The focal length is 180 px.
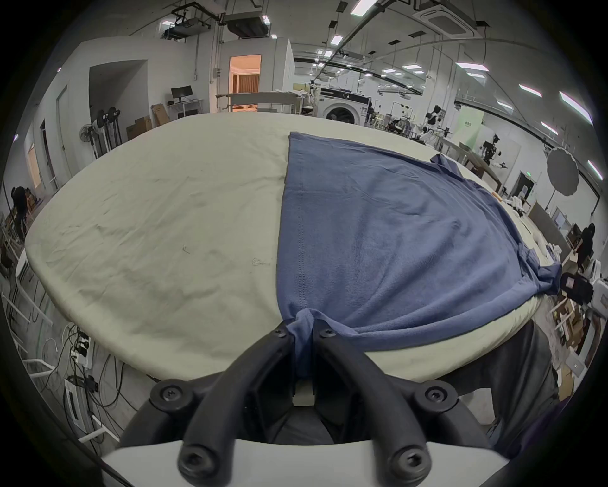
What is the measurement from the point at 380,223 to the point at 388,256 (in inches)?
1.76

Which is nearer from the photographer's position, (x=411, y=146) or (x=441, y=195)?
(x=441, y=195)

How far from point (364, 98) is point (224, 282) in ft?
7.740

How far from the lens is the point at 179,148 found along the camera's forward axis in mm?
296

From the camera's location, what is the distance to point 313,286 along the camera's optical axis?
12.6 centimetres

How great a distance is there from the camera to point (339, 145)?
0.377 metres

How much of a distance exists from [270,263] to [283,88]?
7.275 metres

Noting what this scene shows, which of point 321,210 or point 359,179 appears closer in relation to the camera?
point 321,210

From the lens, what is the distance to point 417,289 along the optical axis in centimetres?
12.2

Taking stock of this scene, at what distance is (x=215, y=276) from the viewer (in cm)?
11.8

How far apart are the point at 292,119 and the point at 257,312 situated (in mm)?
825

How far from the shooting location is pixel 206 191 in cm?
18.3

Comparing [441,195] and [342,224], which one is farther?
[441,195]

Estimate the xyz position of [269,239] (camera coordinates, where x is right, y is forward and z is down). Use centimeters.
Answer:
(-2.9, 14.8, -0.4)

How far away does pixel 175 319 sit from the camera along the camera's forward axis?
94 mm

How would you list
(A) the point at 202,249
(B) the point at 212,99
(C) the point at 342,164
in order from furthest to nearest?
(B) the point at 212,99, (C) the point at 342,164, (A) the point at 202,249

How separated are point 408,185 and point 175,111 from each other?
653.6 centimetres

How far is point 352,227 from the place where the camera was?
0.171 meters

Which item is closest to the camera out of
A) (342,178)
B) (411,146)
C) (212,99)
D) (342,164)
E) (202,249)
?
(202,249)

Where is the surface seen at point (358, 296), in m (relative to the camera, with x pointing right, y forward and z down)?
(0.039, 0.124, 0.039)

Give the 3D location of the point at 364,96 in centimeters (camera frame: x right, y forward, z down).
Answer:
(68.7, 154.2, -170.2)

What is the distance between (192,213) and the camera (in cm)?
15.5

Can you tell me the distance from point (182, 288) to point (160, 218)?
0.090 meters
